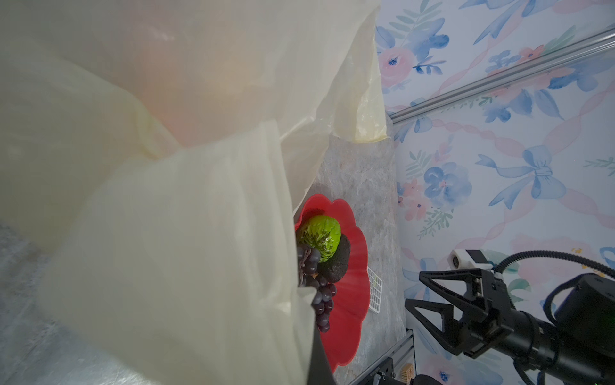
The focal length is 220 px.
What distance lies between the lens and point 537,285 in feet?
1.820

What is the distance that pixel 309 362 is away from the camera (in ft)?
0.211

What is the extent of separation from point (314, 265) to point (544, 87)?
2.745ft

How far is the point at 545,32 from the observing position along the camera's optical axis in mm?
543

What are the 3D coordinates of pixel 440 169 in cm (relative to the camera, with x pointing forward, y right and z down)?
(75.3, 48.1, -9.3)

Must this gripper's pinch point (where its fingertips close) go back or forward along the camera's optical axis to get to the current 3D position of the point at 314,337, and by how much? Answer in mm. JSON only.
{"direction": "back", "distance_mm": 19}

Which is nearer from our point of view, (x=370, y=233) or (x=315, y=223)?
(x=315, y=223)

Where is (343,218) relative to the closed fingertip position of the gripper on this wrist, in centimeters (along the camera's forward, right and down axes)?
(31.1, 7.7, -1.4)

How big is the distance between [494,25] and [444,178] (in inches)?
15.57

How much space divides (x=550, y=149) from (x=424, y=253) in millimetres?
425

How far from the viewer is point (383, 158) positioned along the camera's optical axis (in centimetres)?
72.0

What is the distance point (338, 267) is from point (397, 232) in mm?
465

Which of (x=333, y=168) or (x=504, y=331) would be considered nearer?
(x=504, y=331)

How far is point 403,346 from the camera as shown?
63.9 centimetres

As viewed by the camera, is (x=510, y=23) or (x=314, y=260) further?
(x=510, y=23)

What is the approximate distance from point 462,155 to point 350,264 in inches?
22.96

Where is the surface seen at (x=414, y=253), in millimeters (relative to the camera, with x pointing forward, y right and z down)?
(762, 394, 183)

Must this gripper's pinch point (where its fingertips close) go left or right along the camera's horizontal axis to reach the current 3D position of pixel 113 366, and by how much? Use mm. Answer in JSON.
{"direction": "left", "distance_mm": 157}

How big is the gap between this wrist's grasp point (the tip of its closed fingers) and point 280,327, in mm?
27

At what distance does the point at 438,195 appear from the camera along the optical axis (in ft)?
2.442

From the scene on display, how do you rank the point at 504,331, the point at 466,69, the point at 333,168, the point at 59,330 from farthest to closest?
the point at 466,69 > the point at 333,168 > the point at 504,331 > the point at 59,330

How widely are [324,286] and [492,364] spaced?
62.8 cm

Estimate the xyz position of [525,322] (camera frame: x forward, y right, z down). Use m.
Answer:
(0.276, 0.287, 0.149)

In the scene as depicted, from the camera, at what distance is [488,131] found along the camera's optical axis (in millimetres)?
681

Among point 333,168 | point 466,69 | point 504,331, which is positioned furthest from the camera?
point 466,69

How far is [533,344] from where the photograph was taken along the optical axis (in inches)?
10.27

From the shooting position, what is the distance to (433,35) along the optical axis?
1.833 ft
